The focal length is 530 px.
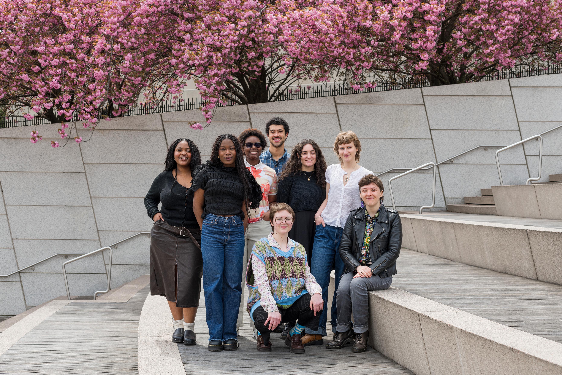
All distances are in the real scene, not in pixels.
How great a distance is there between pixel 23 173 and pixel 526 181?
1024 centimetres

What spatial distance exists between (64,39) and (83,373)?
8231 millimetres

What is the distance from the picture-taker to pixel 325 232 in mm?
4630

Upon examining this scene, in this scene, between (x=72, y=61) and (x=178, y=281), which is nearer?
(x=178, y=281)

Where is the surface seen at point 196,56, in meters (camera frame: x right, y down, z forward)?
(-1.68, -2.61, 10.64)

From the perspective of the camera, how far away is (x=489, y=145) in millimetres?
11406

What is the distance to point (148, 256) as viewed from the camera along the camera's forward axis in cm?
1113

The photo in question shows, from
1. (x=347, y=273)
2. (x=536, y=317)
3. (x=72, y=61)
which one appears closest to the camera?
(x=536, y=317)

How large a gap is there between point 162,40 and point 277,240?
8059mm

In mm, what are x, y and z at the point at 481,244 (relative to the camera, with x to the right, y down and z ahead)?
(2336, 658, 6215)

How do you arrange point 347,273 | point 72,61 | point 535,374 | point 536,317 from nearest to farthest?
point 535,374, point 536,317, point 347,273, point 72,61

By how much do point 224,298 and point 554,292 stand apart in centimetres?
292

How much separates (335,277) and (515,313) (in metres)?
1.55

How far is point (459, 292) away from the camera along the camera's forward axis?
15.8 ft

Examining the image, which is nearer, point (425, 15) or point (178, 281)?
point (178, 281)

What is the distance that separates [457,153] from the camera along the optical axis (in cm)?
1142

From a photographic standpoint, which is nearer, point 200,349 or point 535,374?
point 535,374

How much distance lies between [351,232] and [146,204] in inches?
75.1

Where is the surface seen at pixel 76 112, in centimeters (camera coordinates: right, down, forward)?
(-427, -156, 1117)

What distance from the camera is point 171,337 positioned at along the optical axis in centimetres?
483

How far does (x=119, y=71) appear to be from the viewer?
1114cm

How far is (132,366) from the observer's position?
463 cm

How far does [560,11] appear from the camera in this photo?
11336 mm
